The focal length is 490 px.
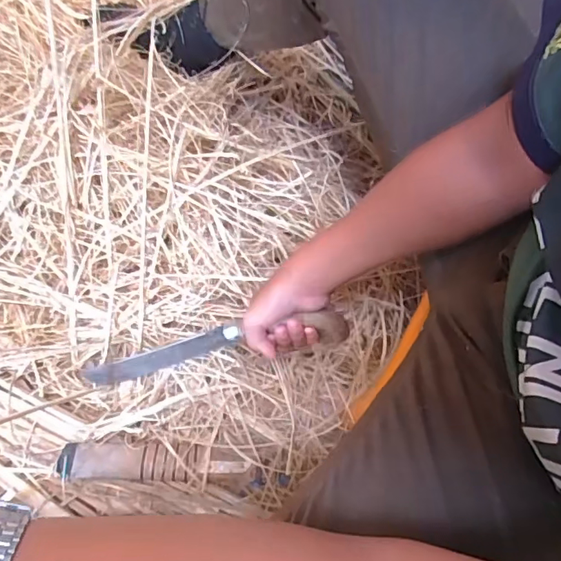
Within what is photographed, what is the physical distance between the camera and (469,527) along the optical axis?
29.9cm

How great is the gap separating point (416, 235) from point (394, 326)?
0.801ft

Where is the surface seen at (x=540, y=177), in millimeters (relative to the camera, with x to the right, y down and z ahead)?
(174, -69, 329)

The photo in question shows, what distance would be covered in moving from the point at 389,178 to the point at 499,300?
5.48 inches

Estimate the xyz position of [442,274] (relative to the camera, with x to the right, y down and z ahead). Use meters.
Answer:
(0.152, -0.006, 0.463)

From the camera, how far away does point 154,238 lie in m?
0.680

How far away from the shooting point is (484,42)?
0.430 m

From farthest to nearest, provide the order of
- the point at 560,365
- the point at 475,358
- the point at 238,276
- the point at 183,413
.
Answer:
the point at 183,413 > the point at 238,276 > the point at 475,358 > the point at 560,365

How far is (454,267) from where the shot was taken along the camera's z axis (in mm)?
452

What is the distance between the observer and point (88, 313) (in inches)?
27.55

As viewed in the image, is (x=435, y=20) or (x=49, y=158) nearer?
(x=435, y=20)

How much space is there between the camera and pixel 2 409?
2.240 ft

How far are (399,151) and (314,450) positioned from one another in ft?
1.413

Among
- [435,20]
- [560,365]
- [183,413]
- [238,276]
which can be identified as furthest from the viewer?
[183,413]

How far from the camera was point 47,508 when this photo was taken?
2.130 feet

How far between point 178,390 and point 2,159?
0.388 metres

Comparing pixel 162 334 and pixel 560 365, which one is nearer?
pixel 560 365

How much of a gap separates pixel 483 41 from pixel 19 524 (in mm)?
478

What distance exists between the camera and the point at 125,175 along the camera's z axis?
64.5 cm

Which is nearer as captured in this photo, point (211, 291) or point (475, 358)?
point (475, 358)

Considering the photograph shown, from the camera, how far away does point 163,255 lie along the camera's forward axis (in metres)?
0.681

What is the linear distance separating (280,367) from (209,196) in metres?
0.243

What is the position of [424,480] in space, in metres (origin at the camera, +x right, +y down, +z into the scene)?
(0.094, 0.130, 0.320)
